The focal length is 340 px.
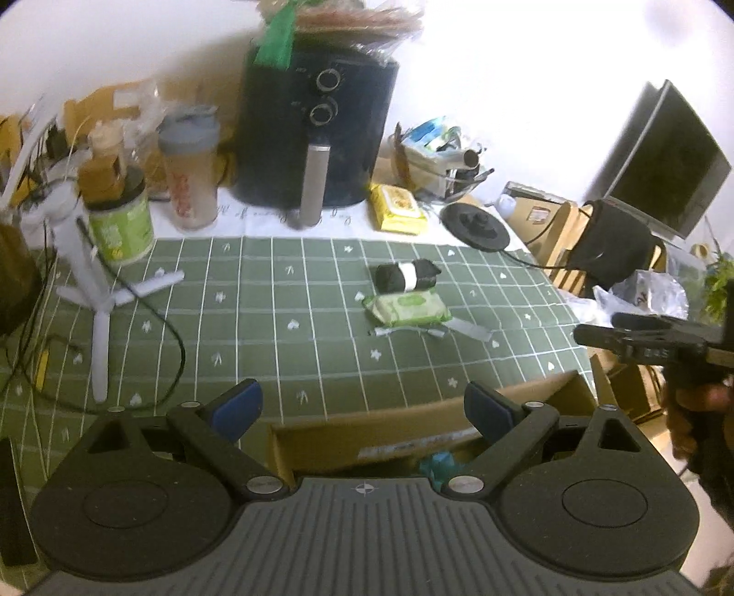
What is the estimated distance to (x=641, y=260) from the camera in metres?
0.66

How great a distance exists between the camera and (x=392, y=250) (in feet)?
1.87

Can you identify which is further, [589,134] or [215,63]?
[589,134]

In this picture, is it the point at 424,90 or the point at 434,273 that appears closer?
the point at 434,273

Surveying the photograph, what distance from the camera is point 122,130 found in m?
0.33

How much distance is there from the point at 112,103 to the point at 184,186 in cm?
53.9

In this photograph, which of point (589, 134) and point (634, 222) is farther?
point (589, 134)

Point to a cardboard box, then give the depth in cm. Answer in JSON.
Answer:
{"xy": [367, 435], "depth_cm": 21.2}

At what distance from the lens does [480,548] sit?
0.131 feet

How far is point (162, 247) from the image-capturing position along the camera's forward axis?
0.46m

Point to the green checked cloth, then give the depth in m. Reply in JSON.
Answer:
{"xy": [275, 321], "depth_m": 0.425}

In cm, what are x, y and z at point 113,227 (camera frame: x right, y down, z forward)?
(-34.1, -10.6, 36.3)

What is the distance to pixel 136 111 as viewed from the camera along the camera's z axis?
0.60 metres

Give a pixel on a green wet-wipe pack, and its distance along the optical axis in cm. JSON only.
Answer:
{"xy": [407, 309], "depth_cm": 45.4}

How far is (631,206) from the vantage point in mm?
1030

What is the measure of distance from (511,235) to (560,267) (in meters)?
0.14

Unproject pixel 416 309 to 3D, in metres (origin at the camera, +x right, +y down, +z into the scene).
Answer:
(0.071, 0.005, 0.458)

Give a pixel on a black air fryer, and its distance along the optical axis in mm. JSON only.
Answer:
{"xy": [317, 124], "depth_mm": 437}

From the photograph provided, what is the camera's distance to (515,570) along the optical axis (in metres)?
0.04

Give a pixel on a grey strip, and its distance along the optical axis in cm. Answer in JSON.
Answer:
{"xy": [466, 329], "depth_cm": 49.0}

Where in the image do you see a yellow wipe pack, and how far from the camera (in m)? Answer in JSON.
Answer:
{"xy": [396, 208], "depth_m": 0.586}

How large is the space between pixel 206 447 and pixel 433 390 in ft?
1.22

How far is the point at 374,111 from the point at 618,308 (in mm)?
658
